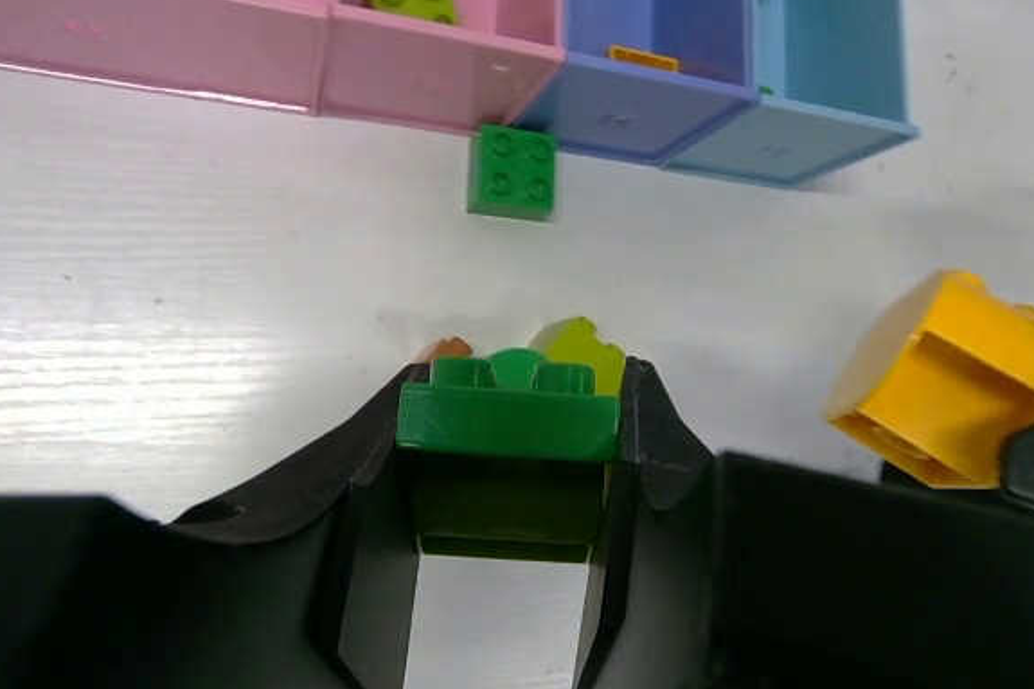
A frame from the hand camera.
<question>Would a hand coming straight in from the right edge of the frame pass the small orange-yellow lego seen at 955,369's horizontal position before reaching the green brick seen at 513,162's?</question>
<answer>yes</answer>
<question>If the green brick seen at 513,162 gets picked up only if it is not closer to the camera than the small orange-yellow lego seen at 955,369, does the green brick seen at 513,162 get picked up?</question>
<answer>yes</answer>
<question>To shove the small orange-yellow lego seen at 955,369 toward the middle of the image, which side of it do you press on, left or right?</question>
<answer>right</answer>
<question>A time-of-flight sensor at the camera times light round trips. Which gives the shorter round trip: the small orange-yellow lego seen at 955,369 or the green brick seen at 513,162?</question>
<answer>the small orange-yellow lego</answer>
